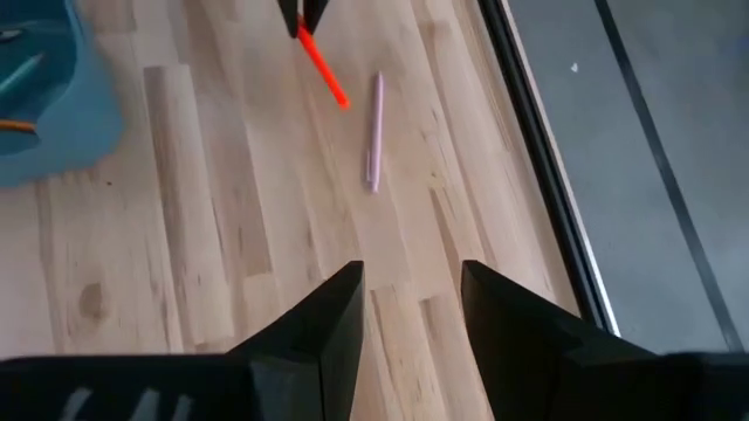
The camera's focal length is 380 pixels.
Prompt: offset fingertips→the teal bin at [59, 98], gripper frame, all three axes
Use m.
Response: Left 0.227 metres, up 0.038 metres, forward 0.166 metres.

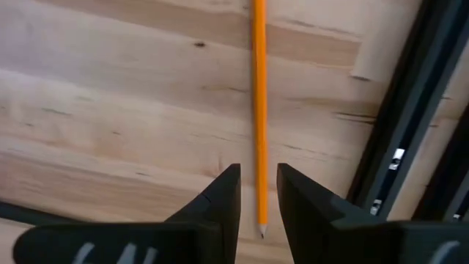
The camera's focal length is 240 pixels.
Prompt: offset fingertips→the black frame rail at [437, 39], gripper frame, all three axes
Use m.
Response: Right 0.107 metres, up 0.058 metres, forward 0.055 metres.

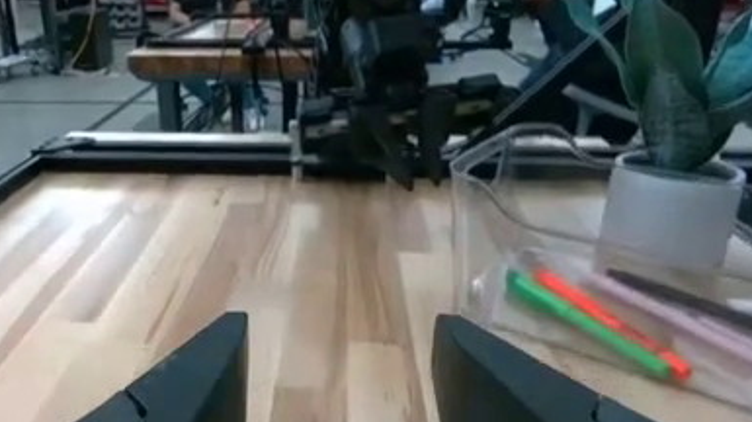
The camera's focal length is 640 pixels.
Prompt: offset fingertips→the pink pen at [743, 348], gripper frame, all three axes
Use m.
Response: Right 0.285 metres, down 0.155 metres, forward 0.267 metres.

